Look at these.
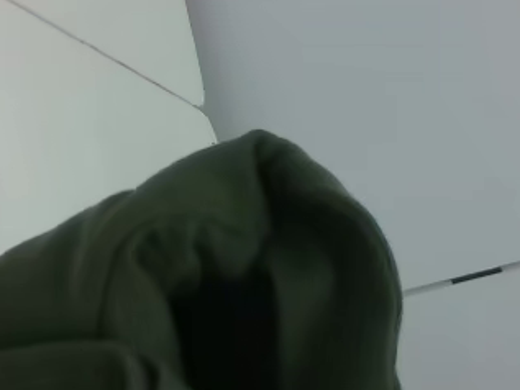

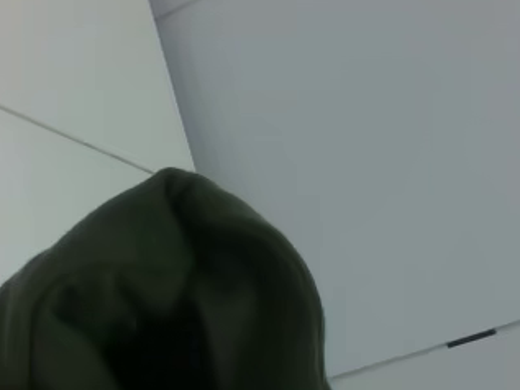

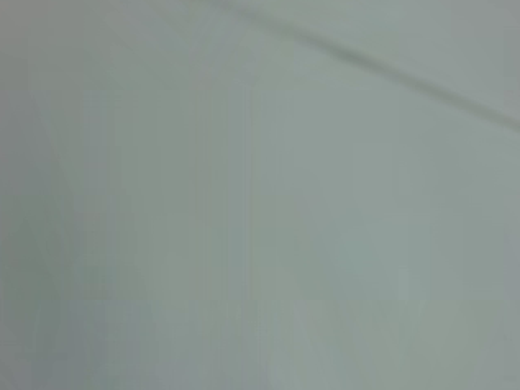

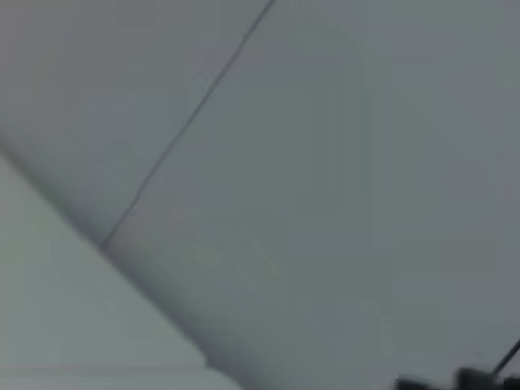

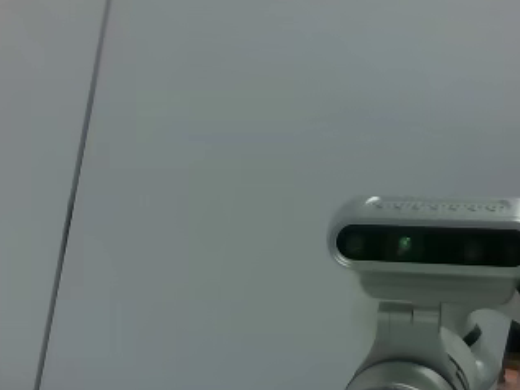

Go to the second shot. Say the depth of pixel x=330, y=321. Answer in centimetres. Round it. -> around 85 centimetres
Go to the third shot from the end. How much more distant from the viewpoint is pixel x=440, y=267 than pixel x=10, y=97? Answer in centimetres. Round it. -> around 13 centimetres
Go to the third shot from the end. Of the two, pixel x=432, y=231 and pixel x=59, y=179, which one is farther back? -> pixel x=432, y=231
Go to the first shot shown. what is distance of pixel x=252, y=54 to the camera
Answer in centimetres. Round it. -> around 88 centimetres
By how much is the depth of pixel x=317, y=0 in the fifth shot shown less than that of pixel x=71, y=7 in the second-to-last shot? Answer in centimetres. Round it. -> 24 centimetres
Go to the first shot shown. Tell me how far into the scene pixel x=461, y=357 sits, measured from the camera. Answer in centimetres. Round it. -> around 79 centimetres
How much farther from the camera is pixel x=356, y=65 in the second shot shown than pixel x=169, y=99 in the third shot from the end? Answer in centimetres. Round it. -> 52 centimetres
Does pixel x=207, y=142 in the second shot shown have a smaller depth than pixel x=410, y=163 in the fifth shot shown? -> no
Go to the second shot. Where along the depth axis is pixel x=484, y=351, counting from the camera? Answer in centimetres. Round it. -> around 80 centimetres
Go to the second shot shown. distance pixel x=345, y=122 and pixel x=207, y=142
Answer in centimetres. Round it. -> around 13 centimetres
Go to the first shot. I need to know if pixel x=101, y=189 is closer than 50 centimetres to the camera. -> no
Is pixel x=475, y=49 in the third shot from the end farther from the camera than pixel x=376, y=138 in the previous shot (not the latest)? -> no
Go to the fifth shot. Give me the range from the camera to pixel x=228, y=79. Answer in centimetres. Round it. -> around 80 centimetres
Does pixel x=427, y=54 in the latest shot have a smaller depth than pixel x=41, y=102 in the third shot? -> no
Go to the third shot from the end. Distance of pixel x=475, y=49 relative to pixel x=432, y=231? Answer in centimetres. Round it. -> around 17 centimetres
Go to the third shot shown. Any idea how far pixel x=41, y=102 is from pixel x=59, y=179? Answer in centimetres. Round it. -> around 3 centimetres
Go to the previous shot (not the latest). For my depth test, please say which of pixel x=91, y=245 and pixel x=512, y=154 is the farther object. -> pixel x=91, y=245
